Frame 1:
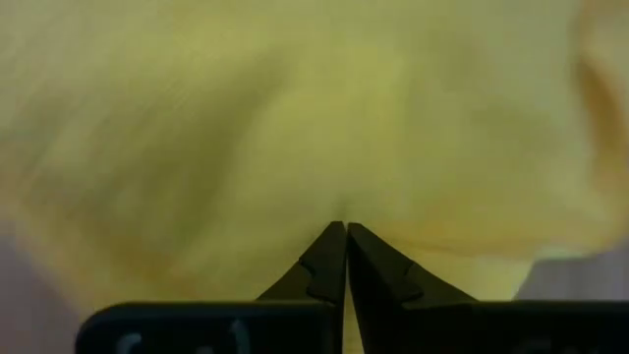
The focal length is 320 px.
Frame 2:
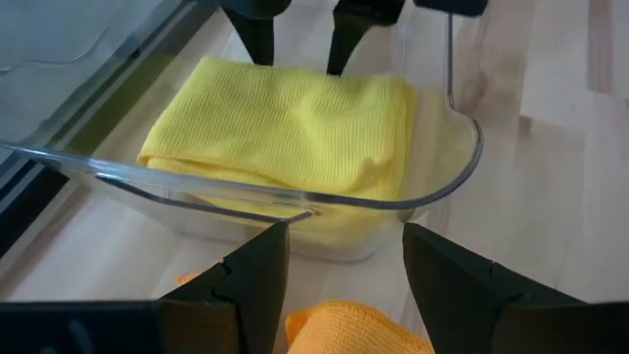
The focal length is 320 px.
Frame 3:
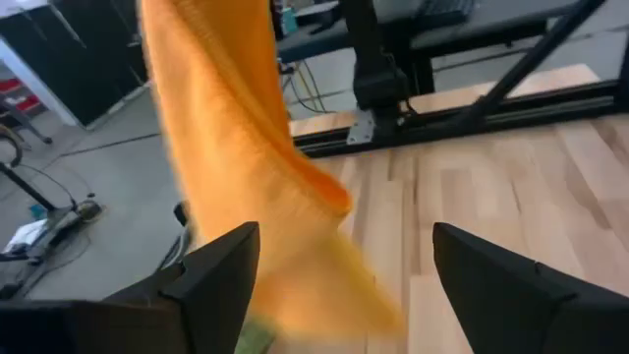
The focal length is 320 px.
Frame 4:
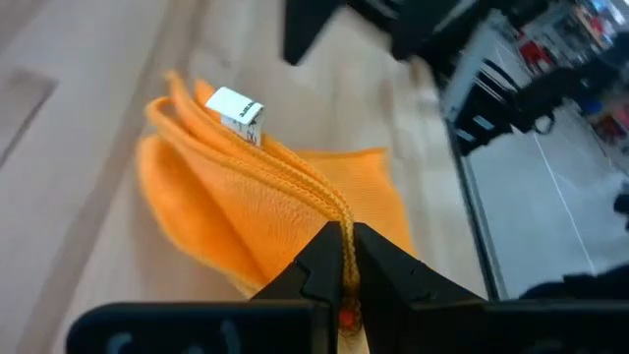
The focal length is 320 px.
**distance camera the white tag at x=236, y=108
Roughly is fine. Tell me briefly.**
Around 0.12 m.

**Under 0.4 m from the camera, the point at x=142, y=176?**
yes

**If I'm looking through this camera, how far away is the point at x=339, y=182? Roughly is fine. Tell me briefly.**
Roughly 0.24 m.

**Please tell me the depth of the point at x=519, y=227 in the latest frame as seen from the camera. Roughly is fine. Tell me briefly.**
About 2.37 m.

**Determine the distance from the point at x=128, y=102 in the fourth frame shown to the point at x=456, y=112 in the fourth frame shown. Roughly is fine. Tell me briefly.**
My estimate is 0.39 m.

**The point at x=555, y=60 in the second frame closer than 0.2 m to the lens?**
no

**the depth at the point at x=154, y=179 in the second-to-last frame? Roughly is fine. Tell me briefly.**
Around 2.94 m.

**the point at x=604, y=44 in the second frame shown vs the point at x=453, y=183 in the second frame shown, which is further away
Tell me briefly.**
The farther one is the point at x=604, y=44 in the second frame shown.

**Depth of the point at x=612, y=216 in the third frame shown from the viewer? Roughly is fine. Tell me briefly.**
0.36 m, roughly.

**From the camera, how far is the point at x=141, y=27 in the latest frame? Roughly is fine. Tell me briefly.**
That's 0.21 m.

